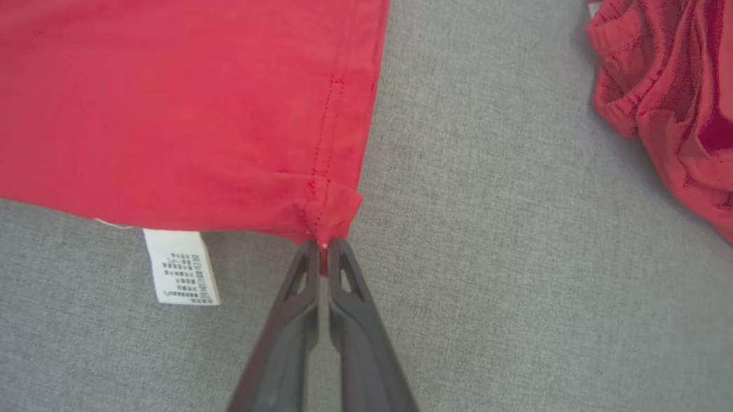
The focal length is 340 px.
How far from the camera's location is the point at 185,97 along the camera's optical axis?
154 mm

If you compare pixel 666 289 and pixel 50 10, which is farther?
pixel 666 289

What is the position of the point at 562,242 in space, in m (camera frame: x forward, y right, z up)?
(0.187, 0.103, -0.020)

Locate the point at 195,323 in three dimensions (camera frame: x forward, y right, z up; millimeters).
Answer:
(139, -74, -51)

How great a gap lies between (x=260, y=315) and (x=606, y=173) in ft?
0.665

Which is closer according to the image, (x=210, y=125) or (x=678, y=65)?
(x=210, y=125)

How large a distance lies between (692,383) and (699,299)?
49mm

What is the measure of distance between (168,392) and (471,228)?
0.159 m

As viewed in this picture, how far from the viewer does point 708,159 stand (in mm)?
175

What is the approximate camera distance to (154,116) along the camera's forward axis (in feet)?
0.482

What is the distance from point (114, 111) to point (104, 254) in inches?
2.45

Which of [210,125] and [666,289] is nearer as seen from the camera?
[210,125]

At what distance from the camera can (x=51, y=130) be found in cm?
13.7

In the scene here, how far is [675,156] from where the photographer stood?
0.604ft

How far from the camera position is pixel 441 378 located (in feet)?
0.518

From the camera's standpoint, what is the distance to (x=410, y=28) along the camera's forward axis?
198 mm

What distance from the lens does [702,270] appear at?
210mm
